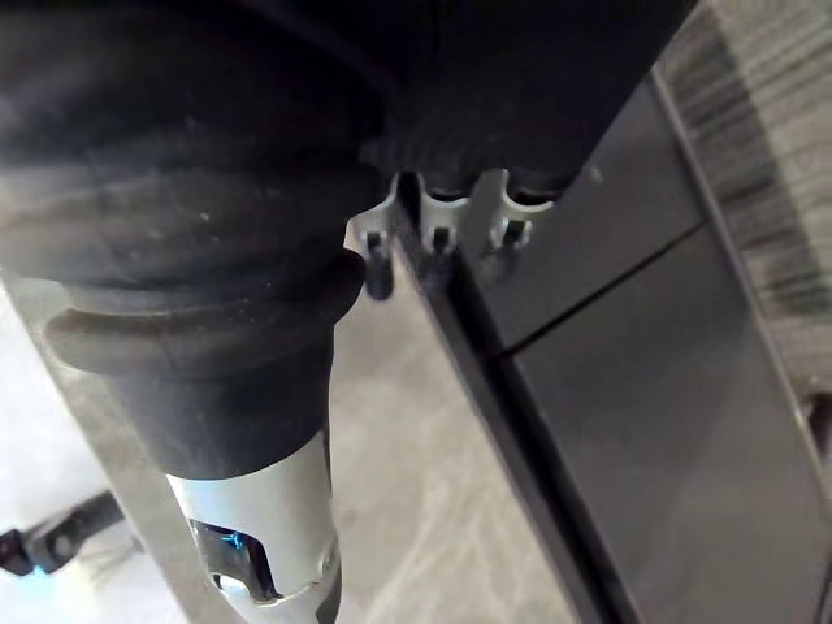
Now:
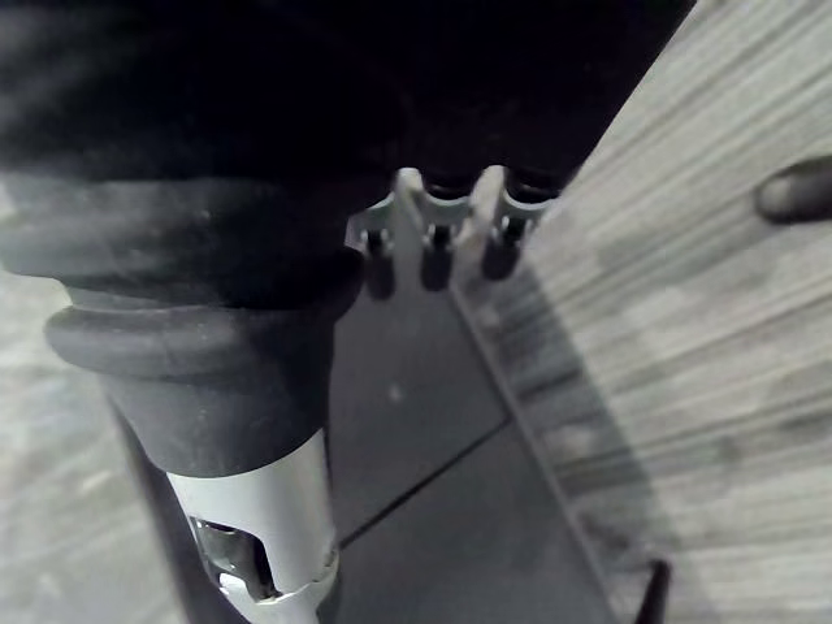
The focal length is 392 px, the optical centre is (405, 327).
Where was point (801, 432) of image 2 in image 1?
out of view
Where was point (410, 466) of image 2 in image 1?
[569, 264]
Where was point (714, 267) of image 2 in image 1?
out of view
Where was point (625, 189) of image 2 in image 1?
out of view
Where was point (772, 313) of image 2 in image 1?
out of view
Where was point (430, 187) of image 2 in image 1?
on the gripper
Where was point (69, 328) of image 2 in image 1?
on the gripper
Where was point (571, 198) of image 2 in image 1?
out of view
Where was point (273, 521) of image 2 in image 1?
on the gripper
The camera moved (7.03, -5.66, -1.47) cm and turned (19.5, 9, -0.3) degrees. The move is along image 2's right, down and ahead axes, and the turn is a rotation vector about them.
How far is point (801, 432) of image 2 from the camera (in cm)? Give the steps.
Same point in image 1: out of view, so can't triangulate
Estimated depth ≈ 46.6 cm
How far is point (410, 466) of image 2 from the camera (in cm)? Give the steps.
Same point in image 1: (569, 264)
Lens distortion: small
With the camera's turn undone = (569, 264) rotated by (-19.5, -9, 0.3) degrees = (501, 399)
Shift in x = 501 − 410 = 91 px
Pixels from centre = 501 − 405 = 96 px
Depth = (focal length × move right − pixels from centre × move ahead) / shift = (392 × 7.03 − 96 × (-1.47)) / 91 = (2755.76 − (-141.12)) / 91 = 2896.88 / 91 = 31.8 cm
